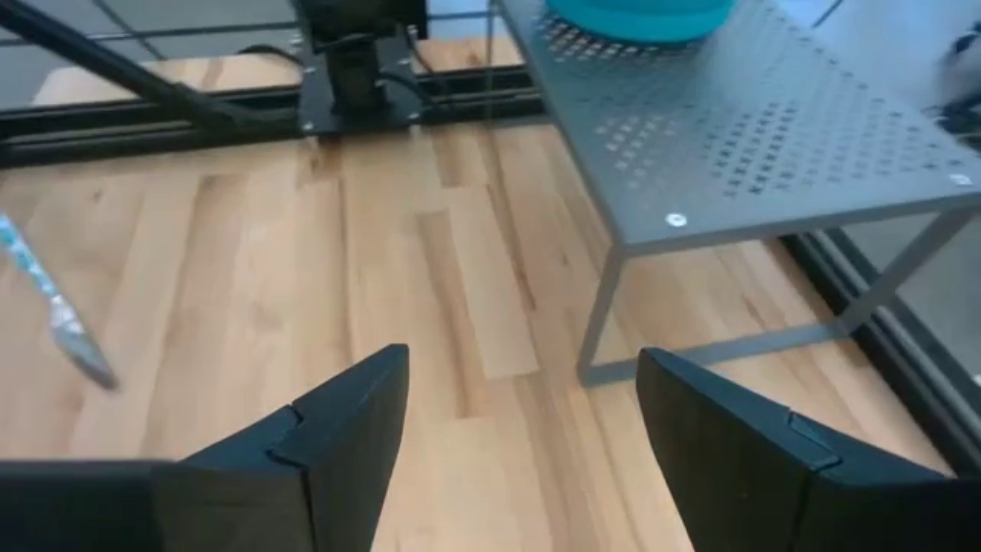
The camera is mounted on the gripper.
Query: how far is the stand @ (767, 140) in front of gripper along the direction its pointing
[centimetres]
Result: 20.3 cm
